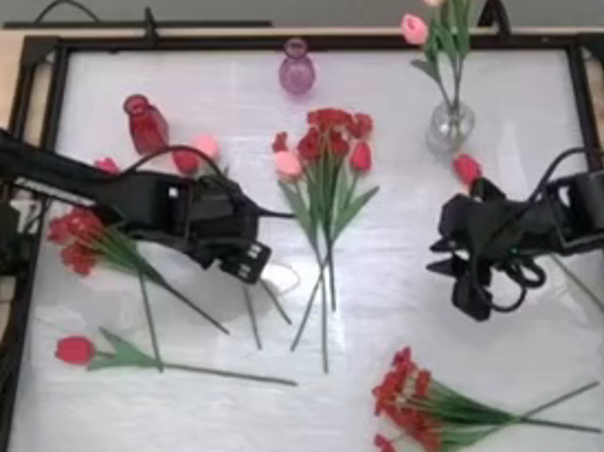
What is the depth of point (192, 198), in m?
0.84
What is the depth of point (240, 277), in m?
0.92
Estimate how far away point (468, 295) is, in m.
0.81
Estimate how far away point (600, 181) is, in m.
0.74
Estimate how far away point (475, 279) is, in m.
0.83
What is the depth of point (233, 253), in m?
0.94
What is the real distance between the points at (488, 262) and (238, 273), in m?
0.32
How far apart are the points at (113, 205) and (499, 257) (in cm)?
45.2
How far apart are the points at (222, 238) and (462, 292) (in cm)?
28.9
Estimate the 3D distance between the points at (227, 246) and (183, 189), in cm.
14.0
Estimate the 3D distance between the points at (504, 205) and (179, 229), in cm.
36.9
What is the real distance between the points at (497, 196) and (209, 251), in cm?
38.4
